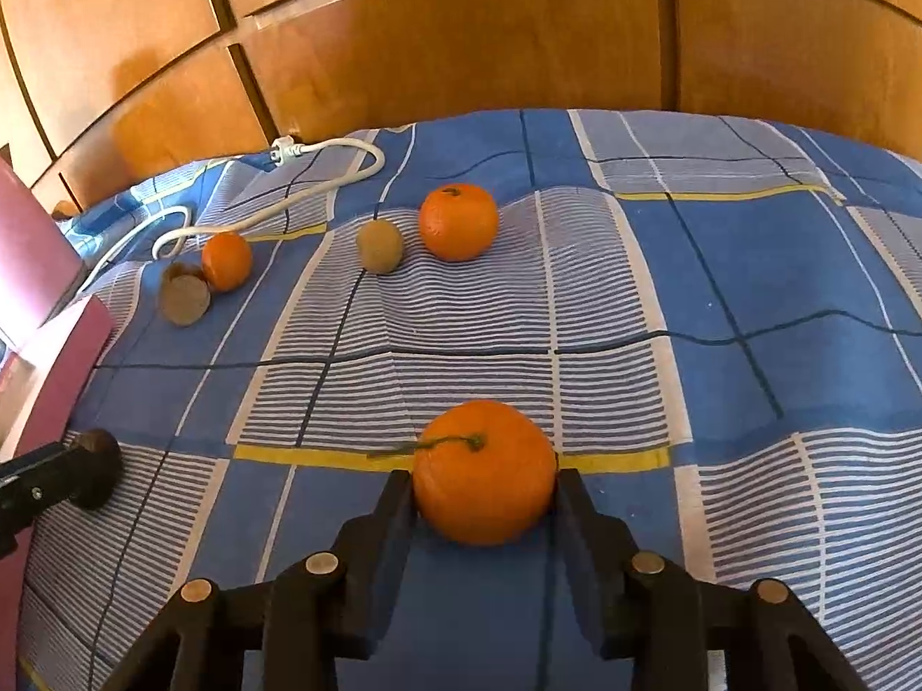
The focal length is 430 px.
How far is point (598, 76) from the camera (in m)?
0.30
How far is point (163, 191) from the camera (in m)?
0.36
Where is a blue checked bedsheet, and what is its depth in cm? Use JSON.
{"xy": [786, 362], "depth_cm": 12.8}
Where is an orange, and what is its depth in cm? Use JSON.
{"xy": [483, 460], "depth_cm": 10.4}
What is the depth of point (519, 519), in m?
0.10
